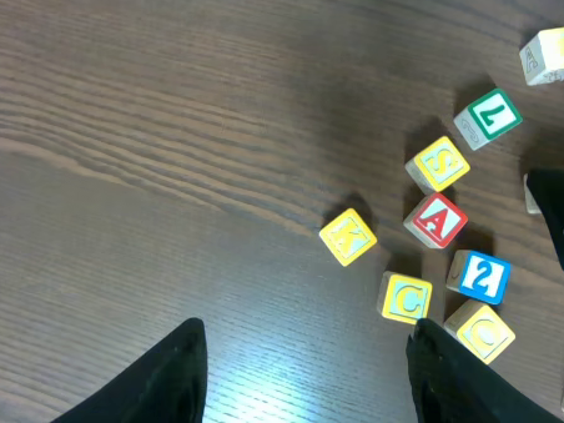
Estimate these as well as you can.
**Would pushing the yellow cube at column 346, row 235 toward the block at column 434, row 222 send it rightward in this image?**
yes

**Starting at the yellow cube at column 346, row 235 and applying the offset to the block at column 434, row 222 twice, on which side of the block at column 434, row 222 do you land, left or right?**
right

